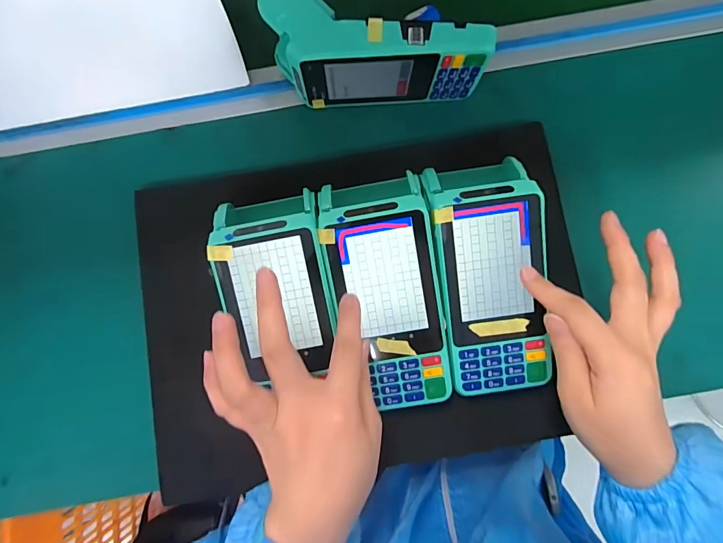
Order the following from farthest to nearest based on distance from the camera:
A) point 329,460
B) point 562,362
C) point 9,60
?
point 9,60 → point 562,362 → point 329,460

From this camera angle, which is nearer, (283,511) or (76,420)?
(283,511)

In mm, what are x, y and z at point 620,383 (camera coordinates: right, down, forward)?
(155, 67, 247)

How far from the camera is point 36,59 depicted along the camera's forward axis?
54.5 centimetres

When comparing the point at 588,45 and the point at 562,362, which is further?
the point at 588,45

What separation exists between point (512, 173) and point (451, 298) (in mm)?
103

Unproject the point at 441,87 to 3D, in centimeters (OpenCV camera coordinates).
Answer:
(6.6, -15.1, 34.0)

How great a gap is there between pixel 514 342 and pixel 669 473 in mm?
114

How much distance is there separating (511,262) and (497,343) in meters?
0.06

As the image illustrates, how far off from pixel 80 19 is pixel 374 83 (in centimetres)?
51.0

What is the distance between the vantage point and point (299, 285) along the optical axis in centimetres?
28.4

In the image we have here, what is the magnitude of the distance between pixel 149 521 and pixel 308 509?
3.083ft

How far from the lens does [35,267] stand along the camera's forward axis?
587 millimetres

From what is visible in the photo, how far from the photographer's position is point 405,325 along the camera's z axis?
0.29 metres

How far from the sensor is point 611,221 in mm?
271

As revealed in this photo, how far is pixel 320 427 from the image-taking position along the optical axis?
0.753 ft

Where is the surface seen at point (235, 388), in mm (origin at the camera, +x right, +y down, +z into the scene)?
(-66, 61, 217)

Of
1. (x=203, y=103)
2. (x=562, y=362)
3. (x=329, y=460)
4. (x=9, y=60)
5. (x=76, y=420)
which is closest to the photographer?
(x=329, y=460)

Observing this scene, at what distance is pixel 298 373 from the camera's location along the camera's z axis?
23.6 centimetres

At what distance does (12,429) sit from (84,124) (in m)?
0.58

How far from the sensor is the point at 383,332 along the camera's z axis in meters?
0.29

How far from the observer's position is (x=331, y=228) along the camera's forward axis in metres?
0.28

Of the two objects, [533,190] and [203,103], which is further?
[203,103]
